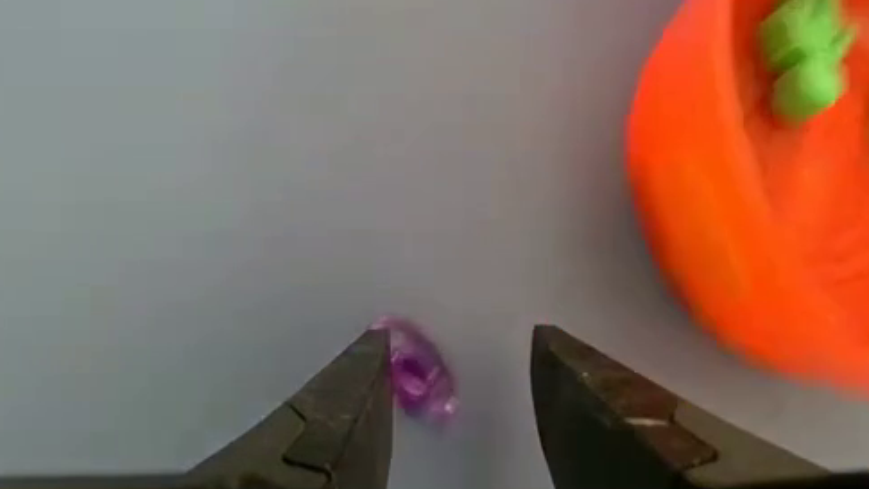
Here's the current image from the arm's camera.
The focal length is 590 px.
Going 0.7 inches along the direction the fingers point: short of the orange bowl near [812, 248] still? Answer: yes
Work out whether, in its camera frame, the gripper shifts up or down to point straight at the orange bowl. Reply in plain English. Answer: Shift up.
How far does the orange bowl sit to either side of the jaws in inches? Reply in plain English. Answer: Roughly 3.4 inches to the right.
